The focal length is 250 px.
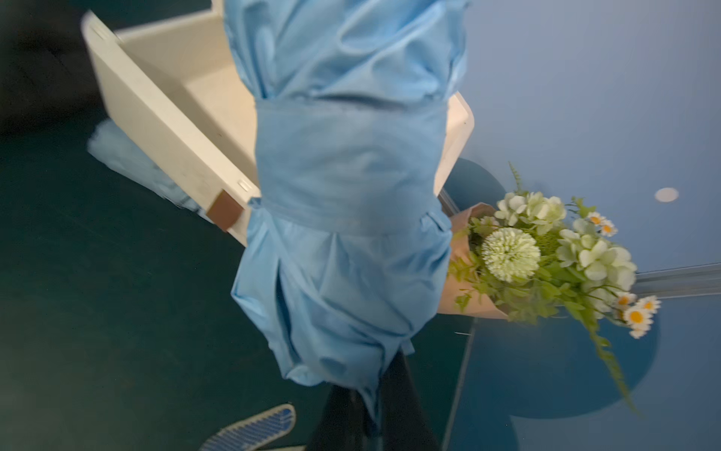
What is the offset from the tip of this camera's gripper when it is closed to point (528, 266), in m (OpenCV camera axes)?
(0.209, 0.011, 0.220)

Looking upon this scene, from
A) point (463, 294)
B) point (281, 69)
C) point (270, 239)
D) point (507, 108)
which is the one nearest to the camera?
point (281, 69)

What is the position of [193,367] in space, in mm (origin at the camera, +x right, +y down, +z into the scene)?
(-203, 174, 307)

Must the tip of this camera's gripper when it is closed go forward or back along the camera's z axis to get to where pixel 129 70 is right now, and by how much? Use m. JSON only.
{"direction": "forward", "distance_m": 0.069}

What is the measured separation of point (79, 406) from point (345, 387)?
352 millimetres

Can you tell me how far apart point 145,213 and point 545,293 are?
52.2cm

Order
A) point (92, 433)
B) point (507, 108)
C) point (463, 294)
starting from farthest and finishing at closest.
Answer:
point (507, 108) > point (463, 294) > point (92, 433)

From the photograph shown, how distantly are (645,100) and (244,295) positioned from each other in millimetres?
540

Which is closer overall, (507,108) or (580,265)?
(580,265)

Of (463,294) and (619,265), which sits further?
(463,294)

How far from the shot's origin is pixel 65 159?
0.979 ft

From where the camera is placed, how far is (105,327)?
275 mm

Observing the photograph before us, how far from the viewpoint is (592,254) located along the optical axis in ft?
1.006

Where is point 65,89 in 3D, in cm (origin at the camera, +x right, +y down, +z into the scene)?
(-33.2, -12.9, 28.3)

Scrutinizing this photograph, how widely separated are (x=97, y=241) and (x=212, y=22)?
0.876 ft

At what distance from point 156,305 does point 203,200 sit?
0.628ft

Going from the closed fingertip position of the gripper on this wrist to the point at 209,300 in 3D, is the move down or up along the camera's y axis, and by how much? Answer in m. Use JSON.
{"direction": "down", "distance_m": 0.057}

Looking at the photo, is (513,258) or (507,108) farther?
(507,108)

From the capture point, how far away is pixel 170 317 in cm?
30.9

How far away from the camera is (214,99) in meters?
0.266

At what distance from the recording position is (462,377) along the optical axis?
567mm

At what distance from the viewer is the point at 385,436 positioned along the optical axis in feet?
0.181

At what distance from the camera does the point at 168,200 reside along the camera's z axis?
34.6 centimetres

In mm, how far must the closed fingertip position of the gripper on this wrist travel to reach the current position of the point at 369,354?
21

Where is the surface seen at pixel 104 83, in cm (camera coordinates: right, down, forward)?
(-17.9, -8.5, 17.6)

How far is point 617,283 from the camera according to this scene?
11.94 inches

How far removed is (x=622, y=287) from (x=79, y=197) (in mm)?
651
